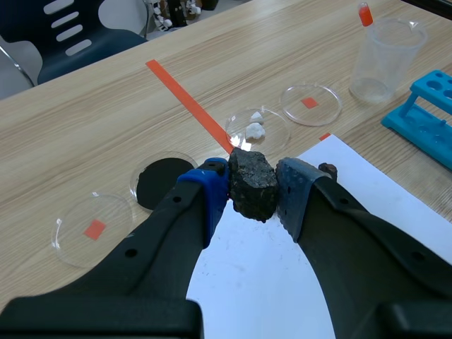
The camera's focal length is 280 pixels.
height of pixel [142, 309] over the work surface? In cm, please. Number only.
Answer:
24.0
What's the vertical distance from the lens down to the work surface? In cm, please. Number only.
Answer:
29.6
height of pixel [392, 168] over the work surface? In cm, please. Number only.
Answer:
0.0
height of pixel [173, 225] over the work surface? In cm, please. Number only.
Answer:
21.3
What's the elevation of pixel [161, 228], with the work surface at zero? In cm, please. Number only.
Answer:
21.5
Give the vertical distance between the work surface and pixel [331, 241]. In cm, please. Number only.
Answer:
19.5
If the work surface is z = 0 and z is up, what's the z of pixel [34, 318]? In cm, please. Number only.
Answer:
24.2
